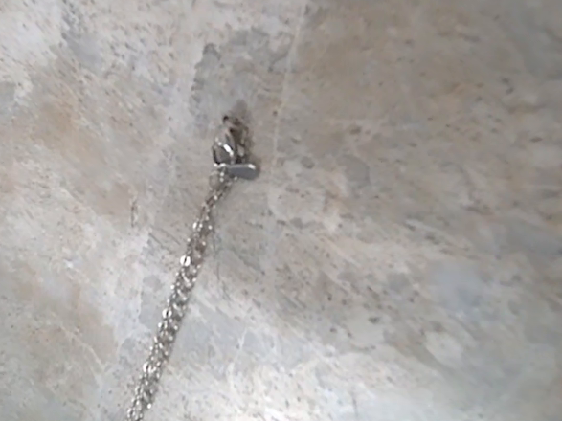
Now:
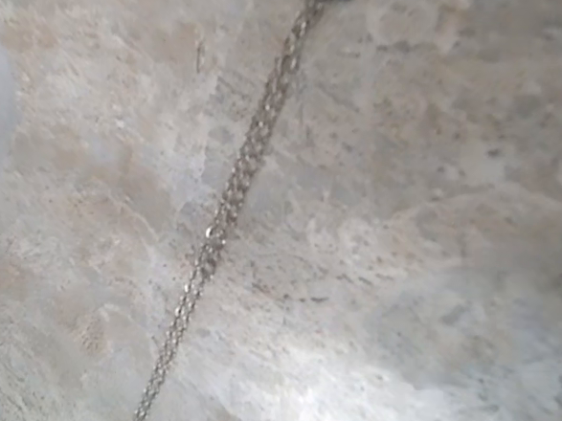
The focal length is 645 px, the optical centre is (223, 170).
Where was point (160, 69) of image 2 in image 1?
[101, 221]
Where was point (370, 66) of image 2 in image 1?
[272, 236]
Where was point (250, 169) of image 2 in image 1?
[178, 315]
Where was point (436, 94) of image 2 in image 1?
[325, 265]
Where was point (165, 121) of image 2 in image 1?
[106, 266]
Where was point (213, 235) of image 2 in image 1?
[149, 370]
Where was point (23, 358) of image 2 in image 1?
out of view
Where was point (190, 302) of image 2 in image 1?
out of view
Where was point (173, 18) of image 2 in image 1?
[111, 179]
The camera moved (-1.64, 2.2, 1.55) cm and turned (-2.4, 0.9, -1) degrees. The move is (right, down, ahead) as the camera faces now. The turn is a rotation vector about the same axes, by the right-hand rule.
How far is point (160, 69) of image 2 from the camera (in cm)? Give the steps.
Match in image 1: (101, 221)
Lens distortion: small, but non-square pixels can throw off triangulation
Depth: about 12.3 cm
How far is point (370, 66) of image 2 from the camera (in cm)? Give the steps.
Match in image 1: (272, 236)
Lens distortion: small, but non-square pixels can throw off triangulation
Depth: about 10.3 cm
